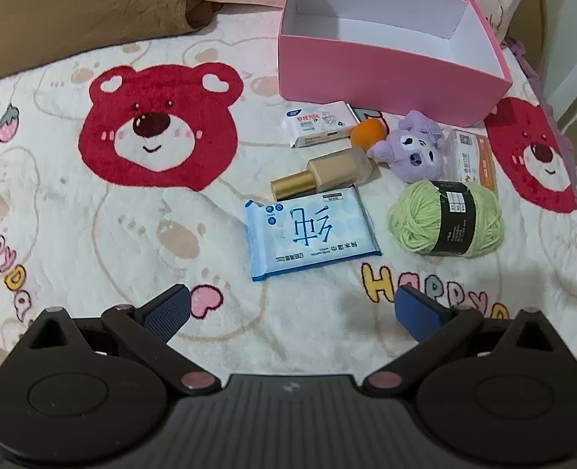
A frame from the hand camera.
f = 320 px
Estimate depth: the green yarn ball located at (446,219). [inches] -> 11.0 in.
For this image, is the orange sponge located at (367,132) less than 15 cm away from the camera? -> No.
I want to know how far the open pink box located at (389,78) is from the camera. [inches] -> 12.4 in.
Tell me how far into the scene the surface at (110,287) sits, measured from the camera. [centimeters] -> 29.8 cm.
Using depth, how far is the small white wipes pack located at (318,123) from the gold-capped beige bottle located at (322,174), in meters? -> 0.072 m.
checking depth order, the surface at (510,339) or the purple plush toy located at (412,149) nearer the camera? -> The surface at (510,339).
